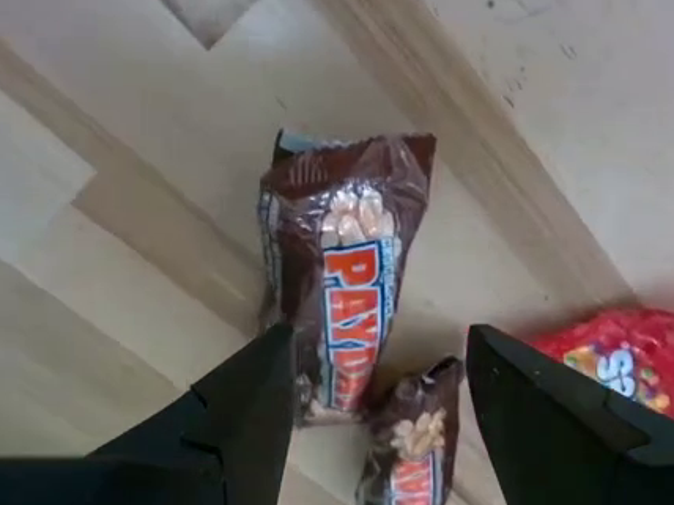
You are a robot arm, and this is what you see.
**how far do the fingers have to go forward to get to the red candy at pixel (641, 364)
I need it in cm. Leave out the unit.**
3.9

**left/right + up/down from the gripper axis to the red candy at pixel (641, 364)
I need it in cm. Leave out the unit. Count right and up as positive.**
[7.9, -2.7]

